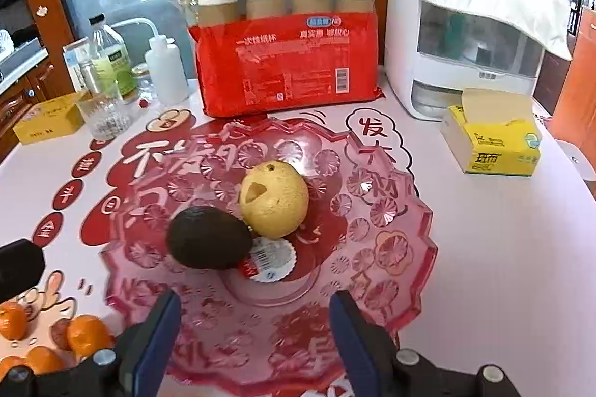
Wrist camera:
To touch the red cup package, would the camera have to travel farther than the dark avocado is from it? Yes
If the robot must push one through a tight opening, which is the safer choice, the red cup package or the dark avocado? The dark avocado
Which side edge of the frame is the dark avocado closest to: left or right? Left
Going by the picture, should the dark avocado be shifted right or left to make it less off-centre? Right
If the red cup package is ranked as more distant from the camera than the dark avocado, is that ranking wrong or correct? Correct
